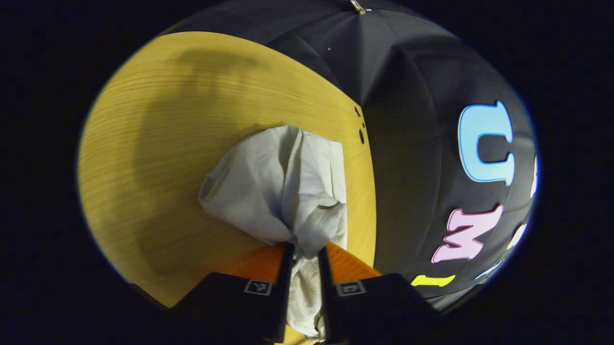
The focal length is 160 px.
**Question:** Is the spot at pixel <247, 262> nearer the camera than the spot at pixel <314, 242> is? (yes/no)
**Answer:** yes

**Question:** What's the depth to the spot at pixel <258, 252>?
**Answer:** It's 102mm away.

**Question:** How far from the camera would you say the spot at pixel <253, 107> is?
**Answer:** Roughly 113mm from the viewpoint.

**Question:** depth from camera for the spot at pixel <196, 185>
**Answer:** 76mm from the camera.

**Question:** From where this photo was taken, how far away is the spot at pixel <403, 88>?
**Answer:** Around 402mm.

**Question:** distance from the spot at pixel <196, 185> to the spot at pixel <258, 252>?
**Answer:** Best guess: 73mm.

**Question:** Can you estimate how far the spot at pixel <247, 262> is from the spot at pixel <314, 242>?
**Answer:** Roughly 56mm.

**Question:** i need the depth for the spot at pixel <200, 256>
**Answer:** Roughly 69mm.

